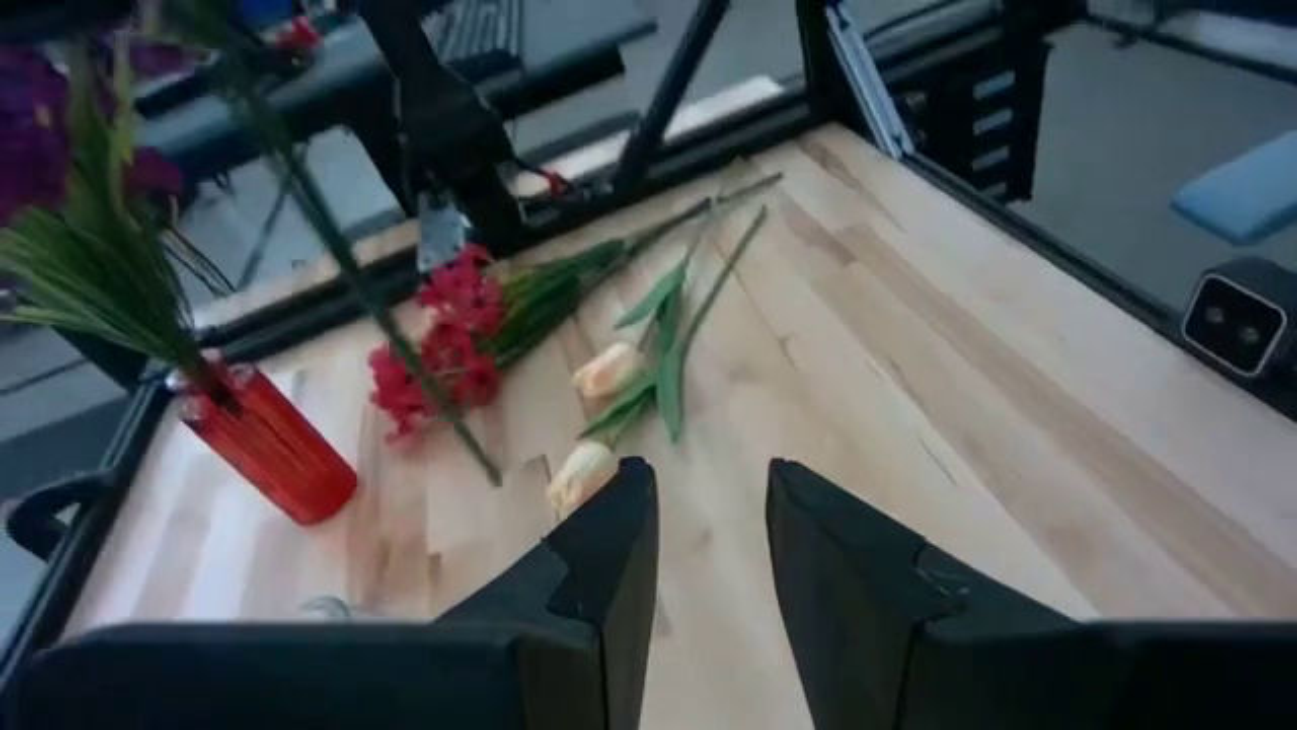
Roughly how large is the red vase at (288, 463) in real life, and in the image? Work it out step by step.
Actual span ≈ 12.3 cm
Endpoints: (205, 380), (337, 512)
Span in the image = √((337 − 205)² + (512 − 380)²) = 187 px
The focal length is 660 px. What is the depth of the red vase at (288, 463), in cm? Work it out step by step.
Depth = focal length × actual span / span in the image = 660 × 12.3 / 187 = 43.4 cm
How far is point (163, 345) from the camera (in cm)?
36.6
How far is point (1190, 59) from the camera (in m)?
2.01
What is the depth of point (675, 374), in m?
0.45
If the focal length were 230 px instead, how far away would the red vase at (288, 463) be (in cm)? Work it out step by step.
Depth = focal length × actual span / span in the image = 230 × 12.3 / 187 = 15.1 cm
